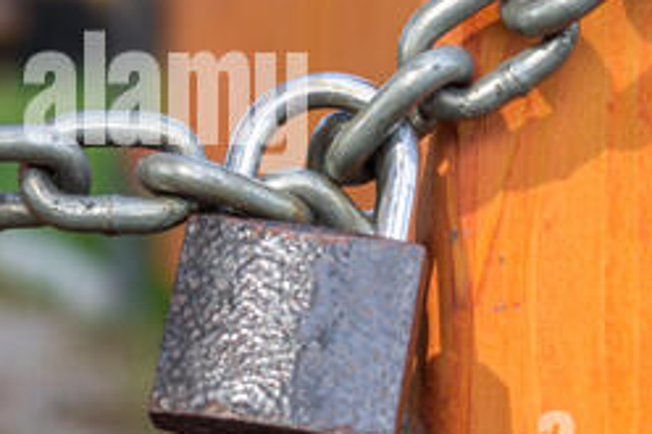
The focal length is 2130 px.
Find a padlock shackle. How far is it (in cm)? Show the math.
Pixel: (337, 98)
Edge pixels: (258, 101), (414, 182)
Apparent size = √((414 - 258)² + (182 - 101)²) = 176 px
True size ≈ 4.4 cm
Depth = focal length · true size / apparent size = 2130 · 4.4 / 176 = 53.2 cm
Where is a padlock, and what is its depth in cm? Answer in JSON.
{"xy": [295, 316], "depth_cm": 51.9}
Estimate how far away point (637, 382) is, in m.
0.557
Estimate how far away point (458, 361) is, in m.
0.557
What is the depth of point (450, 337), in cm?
55.8
